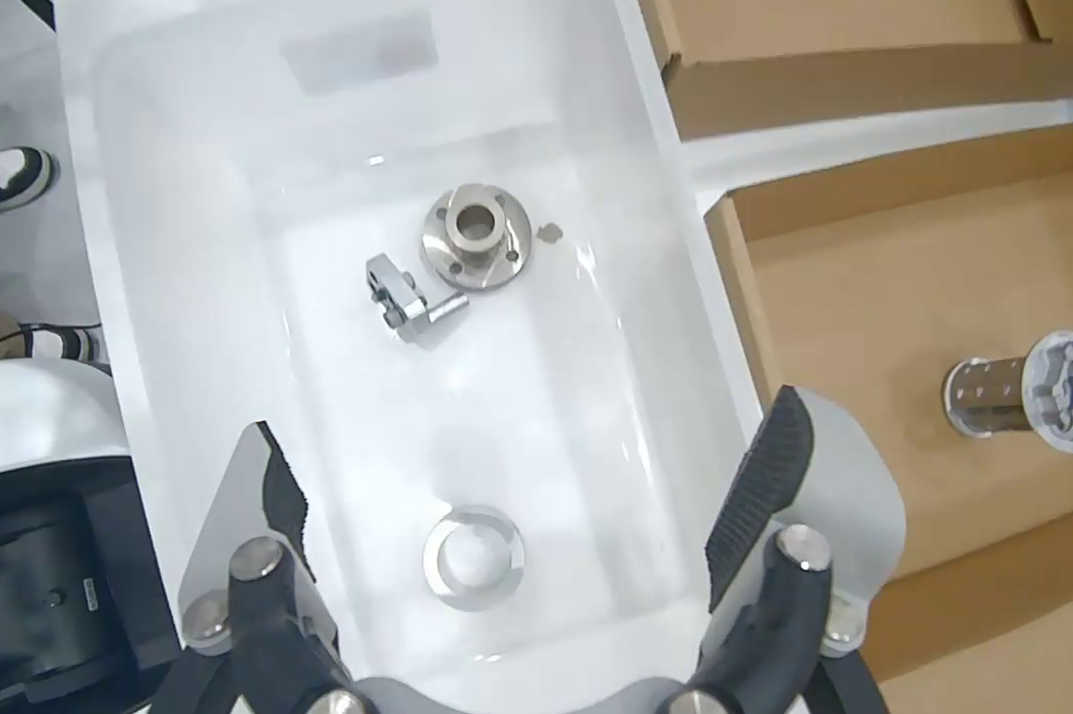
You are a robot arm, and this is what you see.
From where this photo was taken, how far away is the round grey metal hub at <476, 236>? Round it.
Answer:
It's roughly 25 centimeters from the lens.
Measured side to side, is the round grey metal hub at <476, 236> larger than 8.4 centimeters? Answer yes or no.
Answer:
no
